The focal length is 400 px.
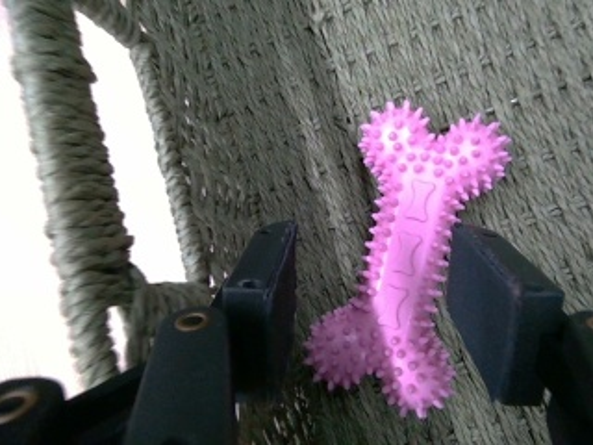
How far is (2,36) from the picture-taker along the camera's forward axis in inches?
10.09

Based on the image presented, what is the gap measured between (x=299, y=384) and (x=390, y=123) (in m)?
0.112

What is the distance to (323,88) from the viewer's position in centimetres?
19.0

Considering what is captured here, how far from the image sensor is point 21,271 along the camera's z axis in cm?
23.7

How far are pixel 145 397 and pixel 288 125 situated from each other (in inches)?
6.17

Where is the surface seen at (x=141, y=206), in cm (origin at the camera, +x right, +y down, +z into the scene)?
(-8.0, -0.8, 21.9)

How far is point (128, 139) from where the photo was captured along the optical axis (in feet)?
0.738

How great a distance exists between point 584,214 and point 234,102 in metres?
0.166

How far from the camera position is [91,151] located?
91 mm

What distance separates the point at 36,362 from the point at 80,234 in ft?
0.629

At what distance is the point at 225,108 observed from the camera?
0.201 meters

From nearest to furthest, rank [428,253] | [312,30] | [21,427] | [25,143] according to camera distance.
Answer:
[21,427] → [428,253] → [312,30] → [25,143]

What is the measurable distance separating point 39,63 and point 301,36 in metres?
0.135

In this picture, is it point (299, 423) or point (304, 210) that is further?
point (304, 210)

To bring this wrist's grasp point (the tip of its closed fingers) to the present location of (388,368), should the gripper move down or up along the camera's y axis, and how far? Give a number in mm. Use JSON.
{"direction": "down", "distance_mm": 43}

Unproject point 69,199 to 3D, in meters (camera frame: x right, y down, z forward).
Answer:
(-0.044, -0.005, 0.083)

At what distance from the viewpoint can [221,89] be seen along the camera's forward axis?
0.203 meters

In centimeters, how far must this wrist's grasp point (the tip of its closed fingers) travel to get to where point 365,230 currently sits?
6.9

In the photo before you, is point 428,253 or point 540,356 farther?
point 428,253

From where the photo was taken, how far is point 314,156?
18.8 cm

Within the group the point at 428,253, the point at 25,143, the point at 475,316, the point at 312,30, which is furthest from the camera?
the point at 25,143

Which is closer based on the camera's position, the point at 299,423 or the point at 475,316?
the point at 475,316

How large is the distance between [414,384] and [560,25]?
16.2cm

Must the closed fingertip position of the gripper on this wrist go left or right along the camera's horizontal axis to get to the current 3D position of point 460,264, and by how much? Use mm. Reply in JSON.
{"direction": "right", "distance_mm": 20}

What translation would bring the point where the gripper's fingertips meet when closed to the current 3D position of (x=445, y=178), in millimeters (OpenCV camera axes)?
(34, -22, 28)

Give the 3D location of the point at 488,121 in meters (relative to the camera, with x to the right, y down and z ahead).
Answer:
(0.084, -0.044, 0.169)

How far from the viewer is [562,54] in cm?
16.3
